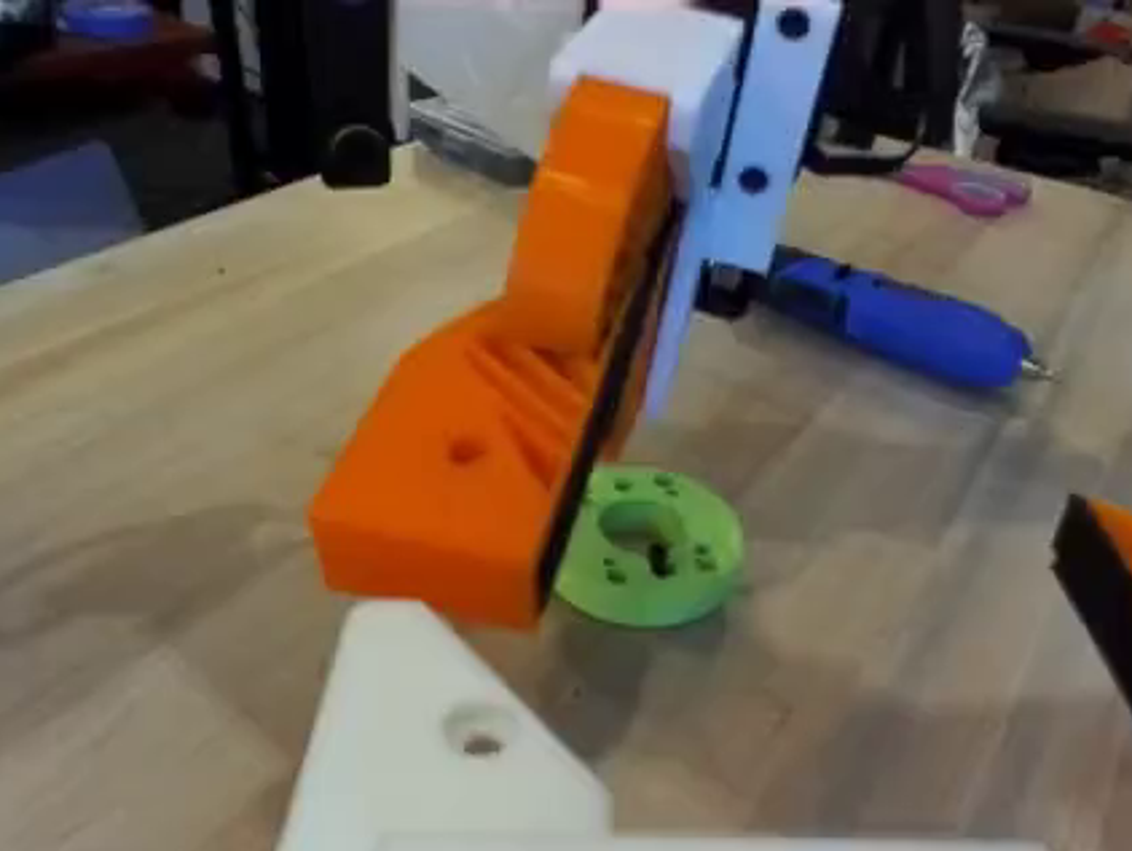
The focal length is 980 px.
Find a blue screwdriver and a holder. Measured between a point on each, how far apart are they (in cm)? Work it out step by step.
Blue screwdriver: at (905, 318), depth ≈ 56.5 cm
Holder: at (460, 787), depth ≈ 9.7 cm
Offset in the image plane ≈ 22.8 cm
Depth offset = 56.5 - 9.7 = 46.8 cm
Straight-line distance = √(offset in the image plane² + depth offset²) = √(22.8² + 46.8²) = 52.1 cm
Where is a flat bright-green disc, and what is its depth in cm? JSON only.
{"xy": [650, 548], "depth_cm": 40.4}
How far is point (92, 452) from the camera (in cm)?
46.6
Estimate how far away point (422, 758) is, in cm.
10.1
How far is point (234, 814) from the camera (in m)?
0.319
